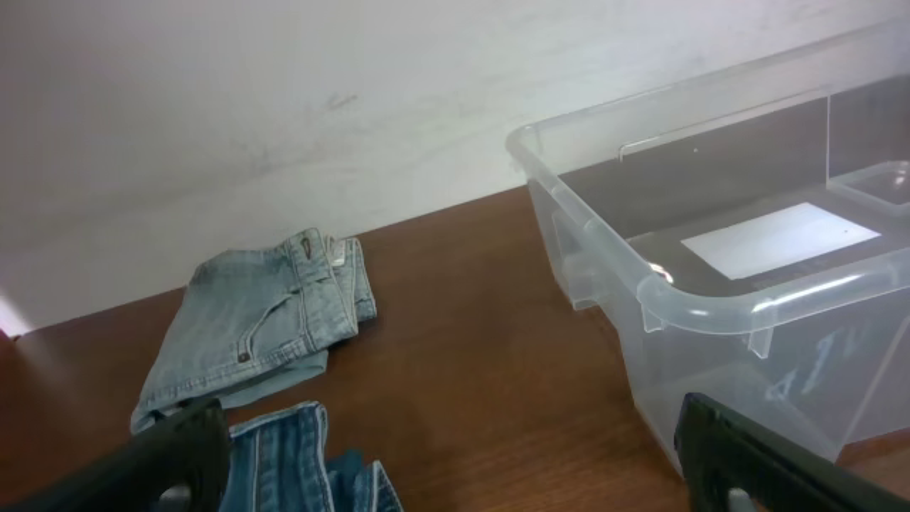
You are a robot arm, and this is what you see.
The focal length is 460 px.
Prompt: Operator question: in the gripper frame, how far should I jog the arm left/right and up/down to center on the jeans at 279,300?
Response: left: 7.1 in and down: 6.9 in

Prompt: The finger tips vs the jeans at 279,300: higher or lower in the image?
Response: lower

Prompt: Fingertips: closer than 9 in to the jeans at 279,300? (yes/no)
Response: no

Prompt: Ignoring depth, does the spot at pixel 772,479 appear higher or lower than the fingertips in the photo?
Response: lower

